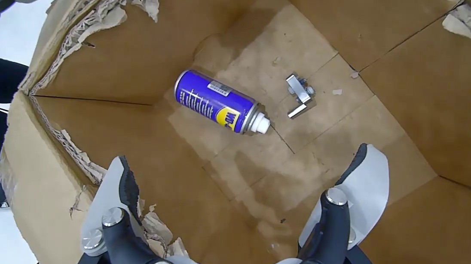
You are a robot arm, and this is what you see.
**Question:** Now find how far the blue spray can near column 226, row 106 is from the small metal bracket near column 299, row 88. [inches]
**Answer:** Approximately 3.3 inches.

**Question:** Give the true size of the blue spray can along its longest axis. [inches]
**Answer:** Approximately 4.9 inches.

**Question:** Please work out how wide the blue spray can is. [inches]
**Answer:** Approximately 1.7 inches.

